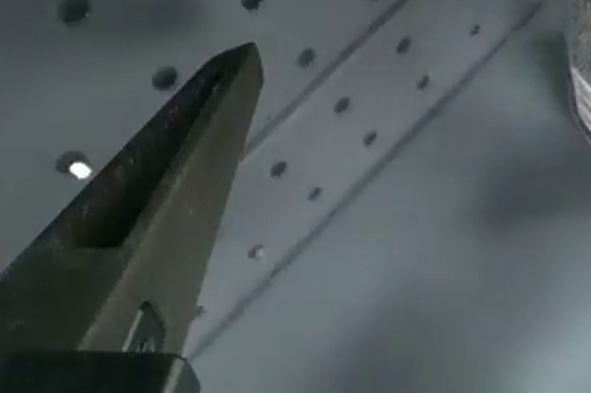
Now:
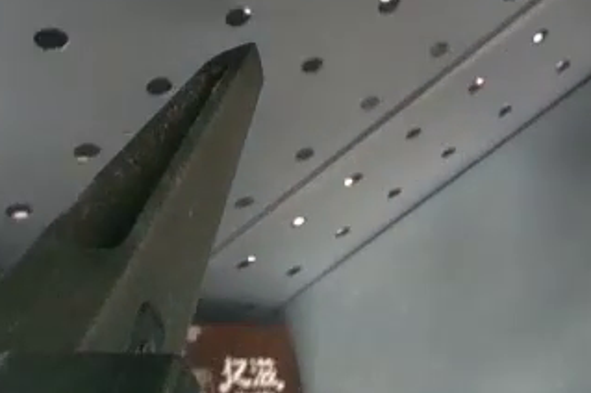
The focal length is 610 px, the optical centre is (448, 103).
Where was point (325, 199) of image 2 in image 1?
hidden
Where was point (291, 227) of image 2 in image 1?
hidden
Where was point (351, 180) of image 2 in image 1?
hidden
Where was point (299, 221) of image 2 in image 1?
hidden
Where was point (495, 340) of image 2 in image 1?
out of view
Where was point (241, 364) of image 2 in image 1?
out of view
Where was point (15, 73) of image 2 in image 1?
out of view
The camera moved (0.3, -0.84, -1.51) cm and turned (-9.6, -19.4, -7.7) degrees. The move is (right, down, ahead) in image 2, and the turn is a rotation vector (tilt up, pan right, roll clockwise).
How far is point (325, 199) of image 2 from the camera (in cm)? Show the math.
Same point in image 1: hidden, so can't triangulate
Depth by eye ≈ 20.6 cm
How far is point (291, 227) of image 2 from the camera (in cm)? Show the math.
Same point in image 1: hidden, so can't triangulate
Depth by eye ≈ 20.8 cm
